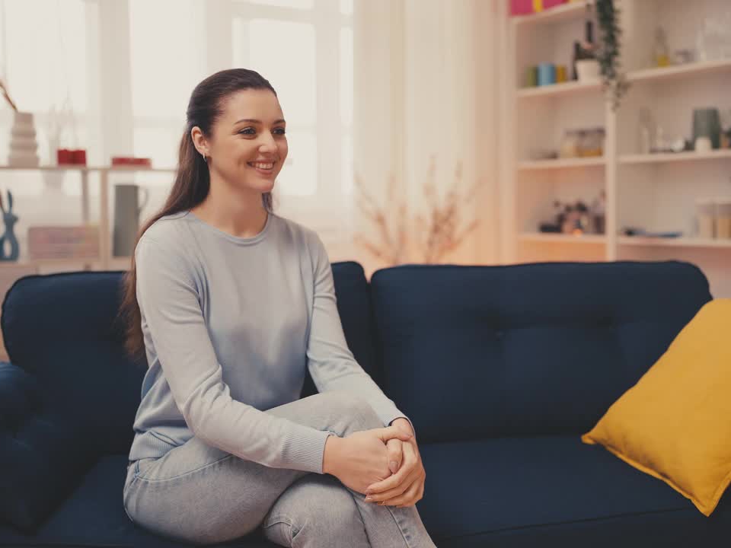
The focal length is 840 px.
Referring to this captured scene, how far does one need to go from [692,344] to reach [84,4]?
3184mm

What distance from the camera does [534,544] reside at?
1566 mm

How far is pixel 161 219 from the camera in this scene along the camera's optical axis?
5.55 ft

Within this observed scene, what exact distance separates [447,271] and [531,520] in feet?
2.52

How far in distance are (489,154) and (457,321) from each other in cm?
299

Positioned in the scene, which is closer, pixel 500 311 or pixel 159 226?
pixel 159 226

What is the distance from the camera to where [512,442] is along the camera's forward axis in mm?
2010

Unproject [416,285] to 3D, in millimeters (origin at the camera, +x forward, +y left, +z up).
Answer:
(2130, -130, -28)

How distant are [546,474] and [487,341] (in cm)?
43

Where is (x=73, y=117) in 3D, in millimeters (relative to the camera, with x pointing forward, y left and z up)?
(3937, 1349, 724)

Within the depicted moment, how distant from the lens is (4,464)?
1.50m

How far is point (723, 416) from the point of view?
68.4 inches

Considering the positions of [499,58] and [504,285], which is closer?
[504,285]

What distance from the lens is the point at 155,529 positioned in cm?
148

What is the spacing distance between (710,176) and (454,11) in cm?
169

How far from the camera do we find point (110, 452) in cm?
192

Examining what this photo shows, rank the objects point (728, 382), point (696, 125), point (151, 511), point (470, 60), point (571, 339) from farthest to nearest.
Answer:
point (470, 60)
point (696, 125)
point (571, 339)
point (728, 382)
point (151, 511)

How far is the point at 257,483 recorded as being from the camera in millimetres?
1428

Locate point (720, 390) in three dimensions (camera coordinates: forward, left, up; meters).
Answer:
(1.78, -0.76, -0.25)

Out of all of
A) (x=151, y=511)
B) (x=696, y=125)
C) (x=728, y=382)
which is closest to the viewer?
(x=151, y=511)

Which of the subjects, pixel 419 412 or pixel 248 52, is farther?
pixel 248 52

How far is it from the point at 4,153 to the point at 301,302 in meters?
2.64

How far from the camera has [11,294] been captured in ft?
6.31
